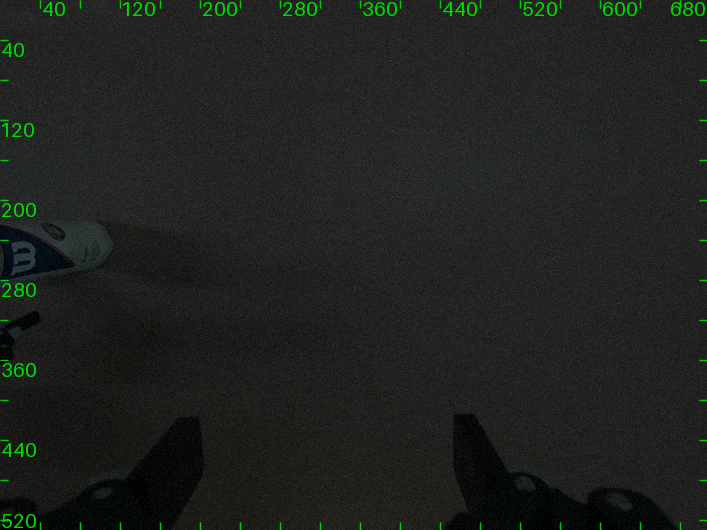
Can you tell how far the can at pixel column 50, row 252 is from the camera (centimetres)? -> 49.3
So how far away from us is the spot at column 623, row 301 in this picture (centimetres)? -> 63.0
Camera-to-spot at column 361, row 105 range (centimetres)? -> 60.2
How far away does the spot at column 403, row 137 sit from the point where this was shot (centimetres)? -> 60.7
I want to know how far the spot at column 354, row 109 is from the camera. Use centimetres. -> 60.3
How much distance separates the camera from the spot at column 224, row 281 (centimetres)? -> 64.0
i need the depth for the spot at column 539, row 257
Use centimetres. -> 62.5
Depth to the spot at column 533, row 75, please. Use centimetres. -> 59.1
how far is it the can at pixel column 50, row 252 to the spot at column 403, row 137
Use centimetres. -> 46.9
